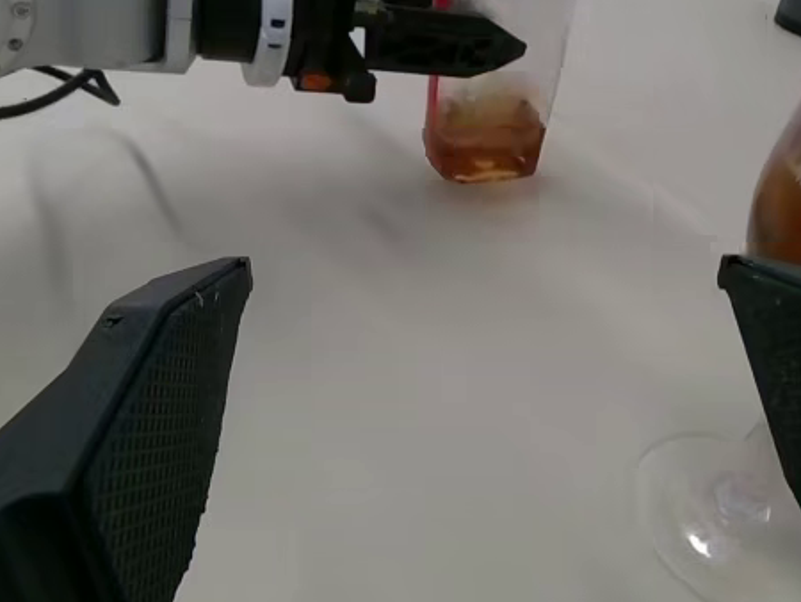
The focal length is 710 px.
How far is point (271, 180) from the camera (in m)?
0.355
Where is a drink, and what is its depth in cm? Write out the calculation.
Location: (483, 152)
Edge pixels: (426, 145), (543, 133)
Size in the image = sqrt((543 - 426)^2 + (145 - 133)^2) = 118 px
Physical size ≈ 6.1 cm
Distance from the camera = focal length * physical size / size in the image = 710 * 6.1 / 118 = 36.7 cm
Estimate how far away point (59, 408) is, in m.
0.062
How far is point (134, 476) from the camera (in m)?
0.065
